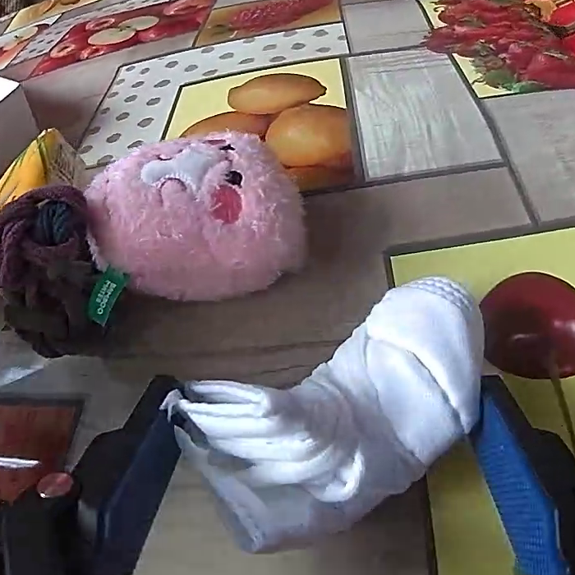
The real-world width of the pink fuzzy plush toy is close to seven centimetres.
